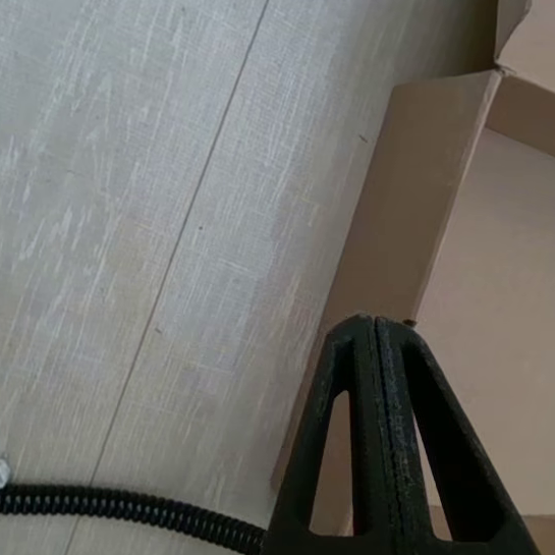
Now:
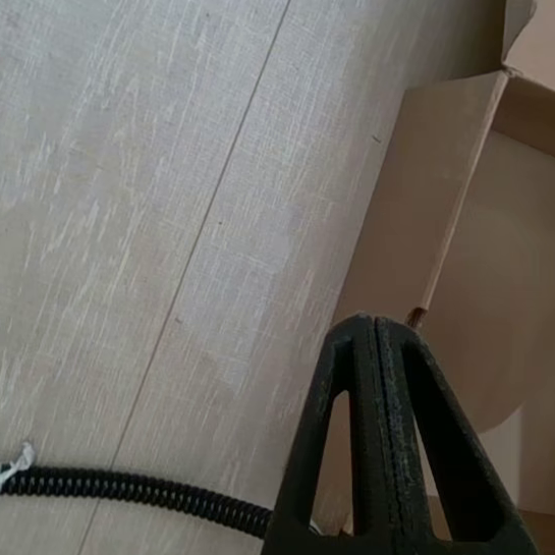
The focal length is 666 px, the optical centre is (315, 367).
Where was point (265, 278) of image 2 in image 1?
[248, 285]
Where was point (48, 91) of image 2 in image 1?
[14, 91]
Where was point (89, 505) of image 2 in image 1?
[68, 522]
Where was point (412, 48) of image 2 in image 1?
[401, 42]
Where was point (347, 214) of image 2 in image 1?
[334, 217]
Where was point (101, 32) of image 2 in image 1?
[70, 28]
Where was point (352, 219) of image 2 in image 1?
[339, 222]
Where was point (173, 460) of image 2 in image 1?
[156, 474]
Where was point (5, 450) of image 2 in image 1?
out of view
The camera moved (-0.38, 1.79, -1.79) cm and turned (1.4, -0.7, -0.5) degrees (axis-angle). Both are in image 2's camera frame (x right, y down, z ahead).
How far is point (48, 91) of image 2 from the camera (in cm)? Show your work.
Match in image 1: (14, 91)
Lens distortion: small
With the camera's turn undone = (14, 91) rotated by (-1.4, 0.7, 0.5) degrees = (29, 109)
Parallax in x = 29 − 48 = -19 px
Pixels from centre = 29 − 315 = -286 px
Depth = (focal length × move right − pixels from centre × move ahead) / parallax = (666 × (-0.38) − (-286) × (-1.79)) / (-19) = (-253.08 − 511.94) / (-19) = -765.02 / (-19) = 40.3 cm
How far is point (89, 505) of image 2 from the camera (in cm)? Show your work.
Match in image 1: (68, 522)
Lens distortion: small
With the camera's turn undone = (68, 522) rotated by (-1.4, 0.7, 0.5) degrees = (74, 536)
Parallax in y = 536 − 505 = 31 px
Pixels from centre = 536 − 367 = 169 px
Depth = (focal length × move down − pixels from centre × move ahead) / parallax = (666 × 1.79 − 169 × (-1.79)) / 31 = (1192.14 − (-302.51)) / 31 = 1494.65 / 31 = 48.2 cm
